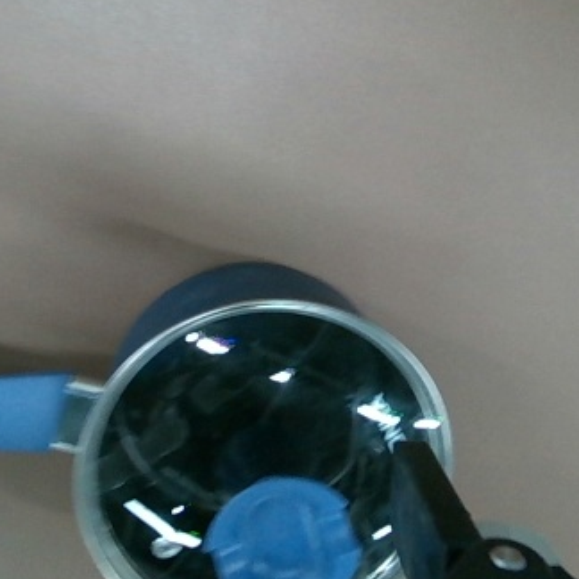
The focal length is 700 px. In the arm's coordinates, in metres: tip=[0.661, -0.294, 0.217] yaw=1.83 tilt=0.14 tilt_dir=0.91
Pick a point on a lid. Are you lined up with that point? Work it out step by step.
Lid: pixel (258, 406)
Where the gripper would land: (181, 224)
Error right in the image ≈ 0.032 m
Error up in the image ≈ -0.066 m
Image right, in the arm's axes = (cos(yaw), sin(yaw)) = (cos(1.83), sin(1.83)) = (-0.256, 0.967)
Image up, in the arm's axes = (-sin(yaw), cos(yaw)) = (-0.967, -0.256)
Move = error right × image right + error up × image up = 0.032 × (-0.256, 0.967) + (-0.066) × (-0.967, -0.256) = (0.056, 0.048) m
New position = tip + move = (0.661, -0.294) + (0.056, 0.048) = (0.717, -0.246) m
Distance to move = √(0.056² + 0.048²) = 0.074 m
Lined up (within 0.02 m)? 0.074 ≥ 0.02, so no
